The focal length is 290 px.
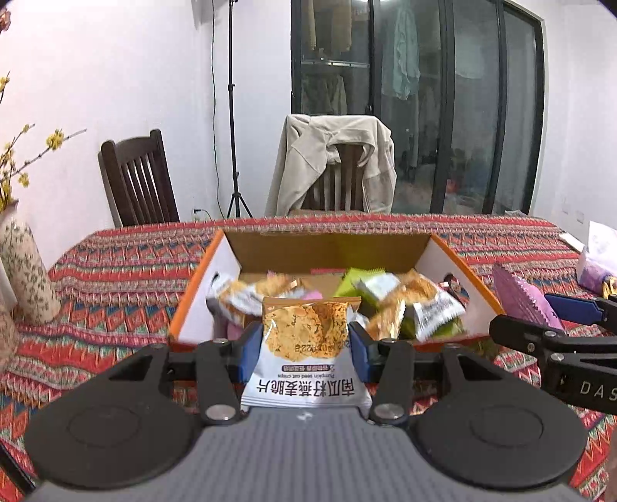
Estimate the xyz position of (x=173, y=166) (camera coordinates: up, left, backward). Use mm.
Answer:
(410, 601, -1168)

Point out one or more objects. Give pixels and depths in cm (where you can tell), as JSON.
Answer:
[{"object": "floral vase", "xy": [23, 266]}, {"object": "purple-white pack", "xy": [597, 258]}, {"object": "white oat-crisp packet", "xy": [306, 355], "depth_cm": 13.0}, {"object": "table", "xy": [115, 278], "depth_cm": 43.2}, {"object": "orange-and-white cardboard box", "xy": [201, 285], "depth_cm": 29.4}, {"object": "beige jacket", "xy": [311, 153], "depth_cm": 120.5}]

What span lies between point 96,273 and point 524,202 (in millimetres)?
3240

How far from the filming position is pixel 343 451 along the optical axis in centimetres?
4.7

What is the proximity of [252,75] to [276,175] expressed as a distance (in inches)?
31.16

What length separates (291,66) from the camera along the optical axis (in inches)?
62.67

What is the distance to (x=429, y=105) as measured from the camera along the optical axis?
205.5 cm

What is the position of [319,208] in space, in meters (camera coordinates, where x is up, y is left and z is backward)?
(0.229, -0.065, -1.356)

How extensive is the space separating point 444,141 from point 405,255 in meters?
1.94

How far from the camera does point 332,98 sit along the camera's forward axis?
189.8 centimetres

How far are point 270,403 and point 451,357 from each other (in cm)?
7.1

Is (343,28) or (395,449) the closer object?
(395,449)

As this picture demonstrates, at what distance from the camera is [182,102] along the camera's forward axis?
1.17 metres

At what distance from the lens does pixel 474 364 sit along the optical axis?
80 mm

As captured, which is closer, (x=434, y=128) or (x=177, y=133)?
(x=177, y=133)

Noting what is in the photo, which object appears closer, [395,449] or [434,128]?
[395,449]

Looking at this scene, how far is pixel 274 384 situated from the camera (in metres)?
0.12

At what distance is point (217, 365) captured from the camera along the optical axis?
0.271 feet
